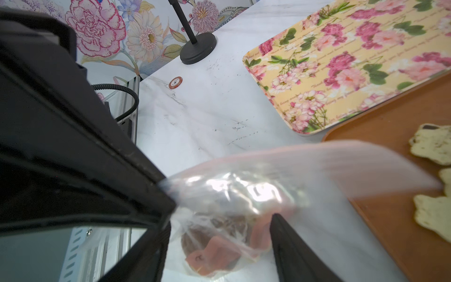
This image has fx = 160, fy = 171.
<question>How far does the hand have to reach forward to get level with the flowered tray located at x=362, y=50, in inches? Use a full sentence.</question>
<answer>Only counting the approach direction, the flowered tray located at x=362, y=50 is forward of the fingertip plane by 7.6 inches.</answer>
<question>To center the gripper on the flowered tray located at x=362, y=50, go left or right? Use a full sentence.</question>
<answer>To line up with the flowered tray located at x=362, y=50, the gripper must shift right.</answer>
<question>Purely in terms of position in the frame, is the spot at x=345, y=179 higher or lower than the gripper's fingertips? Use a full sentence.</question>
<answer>The spot at x=345, y=179 is higher in the frame.</answer>
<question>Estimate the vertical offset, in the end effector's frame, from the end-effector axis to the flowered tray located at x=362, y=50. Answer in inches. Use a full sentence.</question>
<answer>The up/down move of the end effector in its own frame that lines it up with the flowered tray located at x=362, y=50 is 3.5 inches up.</answer>
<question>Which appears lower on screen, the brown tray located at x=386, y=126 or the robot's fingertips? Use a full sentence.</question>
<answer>In the photo, the robot's fingertips appear lower than the brown tray located at x=386, y=126.</answer>
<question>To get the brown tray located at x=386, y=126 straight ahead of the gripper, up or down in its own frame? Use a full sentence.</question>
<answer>To aim directly at the brown tray located at x=386, y=126, the end effector must shift, in its own frame, up.</answer>
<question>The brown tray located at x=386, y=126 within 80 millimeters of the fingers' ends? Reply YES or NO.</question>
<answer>NO.</answer>
